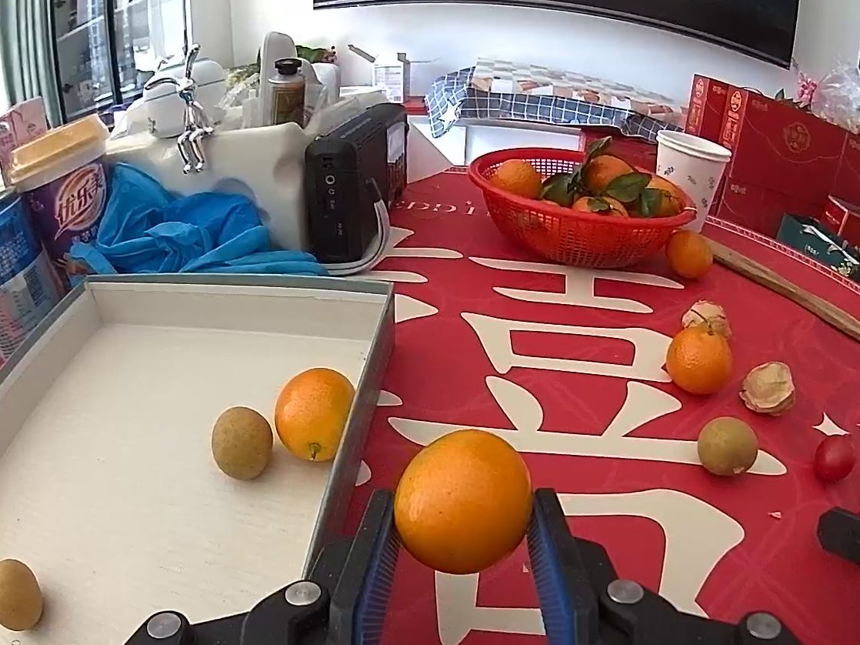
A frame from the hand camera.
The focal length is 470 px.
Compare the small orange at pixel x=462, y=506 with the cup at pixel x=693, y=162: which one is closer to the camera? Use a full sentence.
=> Measured from the camera, the closer of the small orange at pixel x=462, y=506 and the cup at pixel x=693, y=162 is the small orange.
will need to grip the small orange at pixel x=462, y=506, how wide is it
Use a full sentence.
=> The real-world width of the small orange at pixel x=462, y=506 is close to 3.4 cm.
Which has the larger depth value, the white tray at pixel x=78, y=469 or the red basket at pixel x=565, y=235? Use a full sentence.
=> Between the white tray at pixel x=78, y=469 and the red basket at pixel x=565, y=235, the one lying at greater depth is the red basket.
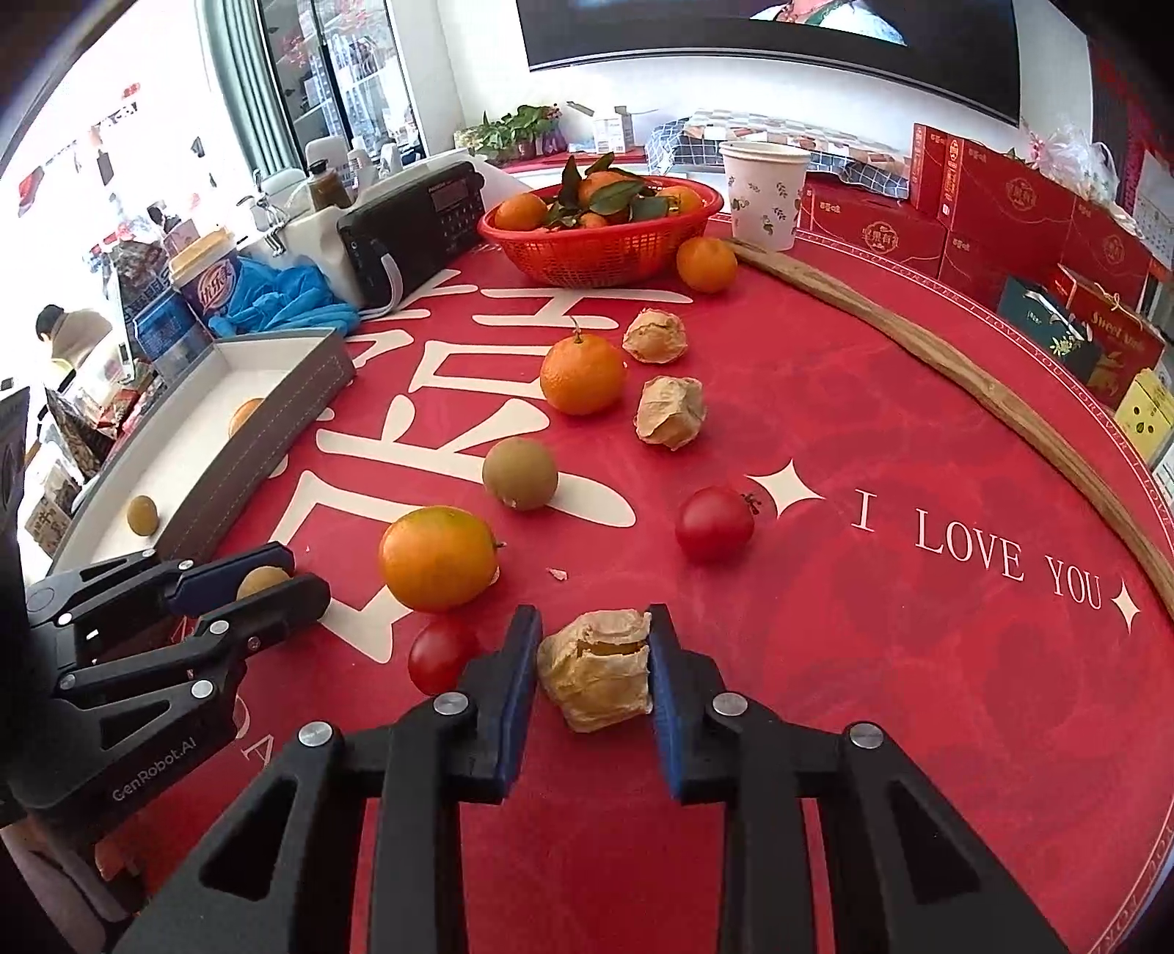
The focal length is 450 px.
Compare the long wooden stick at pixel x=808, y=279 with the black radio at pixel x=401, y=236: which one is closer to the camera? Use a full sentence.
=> Measured from the camera, the closer of the long wooden stick at pixel x=808, y=279 and the black radio at pixel x=401, y=236 is the long wooden stick.
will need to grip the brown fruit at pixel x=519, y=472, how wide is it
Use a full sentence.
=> The real-world width of the brown fruit at pixel x=519, y=472 is close to 2.6 cm.
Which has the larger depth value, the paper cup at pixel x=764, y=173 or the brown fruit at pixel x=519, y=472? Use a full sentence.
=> Between the paper cup at pixel x=764, y=173 and the brown fruit at pixel x=519, y=472, the one lying at greater depth is the paper cup.
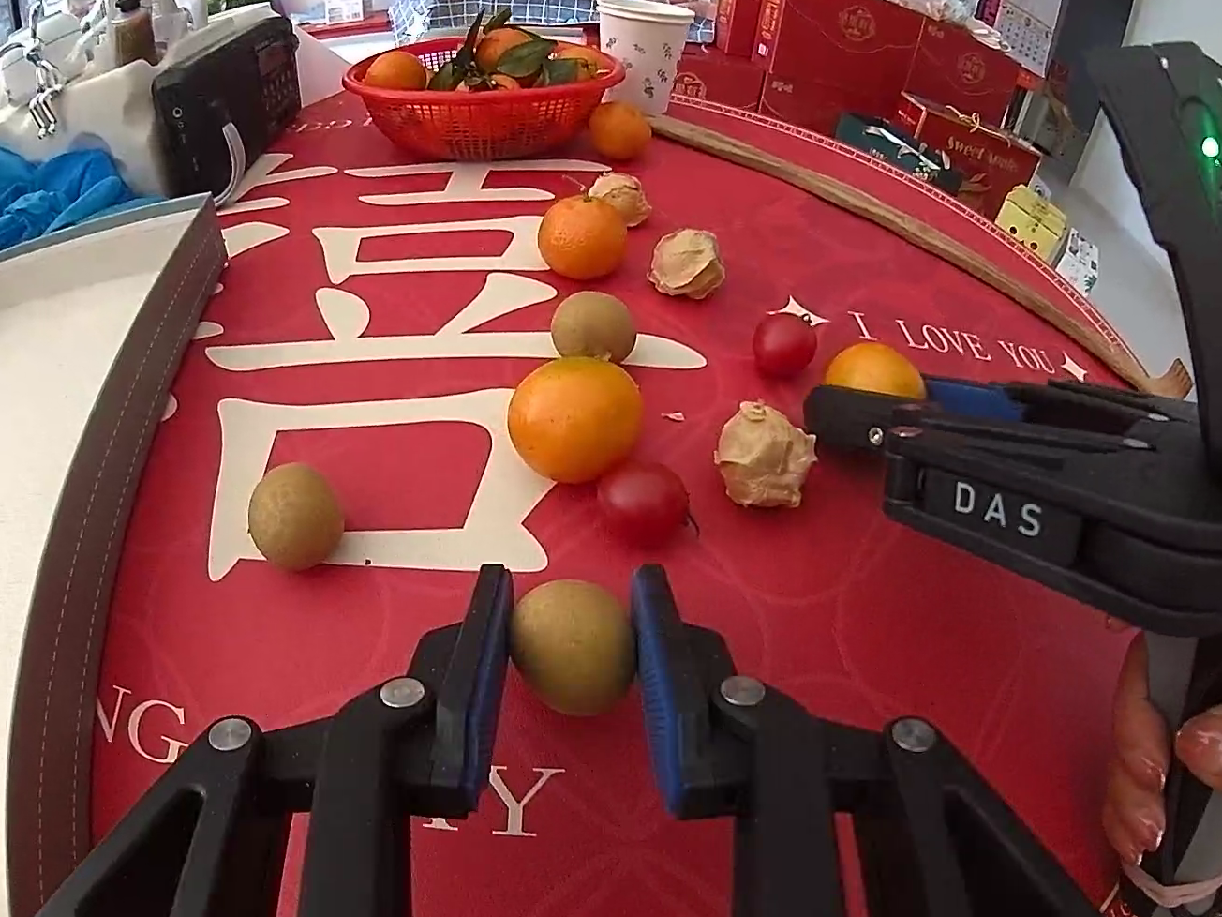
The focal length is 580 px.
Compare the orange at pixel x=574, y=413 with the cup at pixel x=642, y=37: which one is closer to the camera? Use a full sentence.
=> Measured from the camera, the closer of the orange at pixel x=574, y=413 and the cup at pixel x=642, y=37 is the orange.
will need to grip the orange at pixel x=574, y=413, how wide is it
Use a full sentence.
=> The real-world width of the orange at pixel x=574, y=413 is close to 3.6 cm.
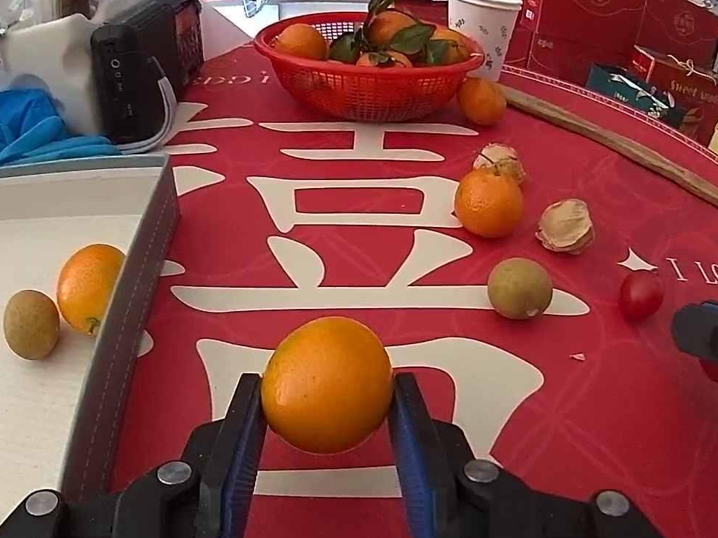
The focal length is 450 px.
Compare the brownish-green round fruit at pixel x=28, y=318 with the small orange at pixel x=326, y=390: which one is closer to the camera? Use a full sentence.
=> Measured from the camera, the closer of the brownish-green round fruit at pixel x=28, y=318 and the small orange at pixel x=326, y=390 is the small orange.
